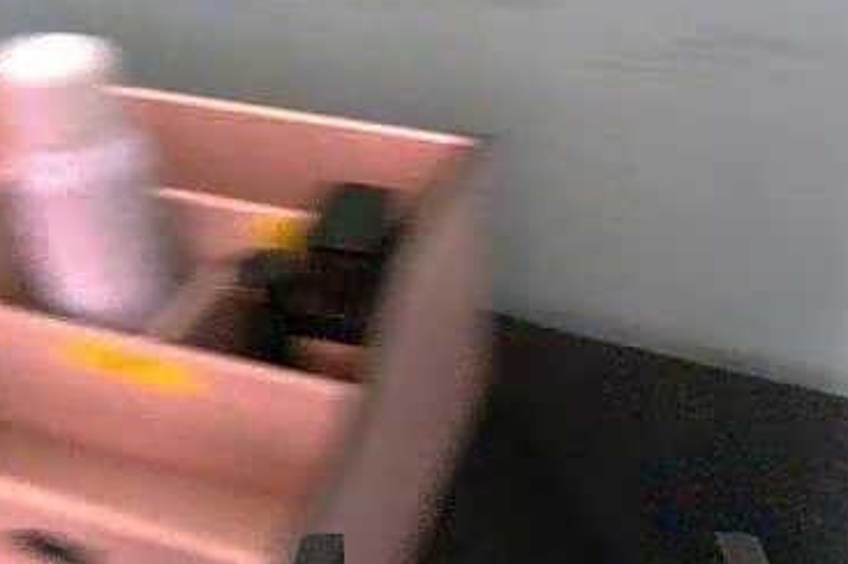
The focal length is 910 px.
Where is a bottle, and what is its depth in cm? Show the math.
Location: (79, 167)
Edge pixels: (12, 196), (150, 169)
Apparent span = sqrt((150 - 12)**2 + (196 - 169)**2) = 141 px
Real span ~ 4.4 cm
Distance from the camera = focal length * real span / apparent span = 910 * 4.4 / 141 = 28.4 cm
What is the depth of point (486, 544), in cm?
36.3
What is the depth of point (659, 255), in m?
0.445
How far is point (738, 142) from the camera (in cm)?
39.8
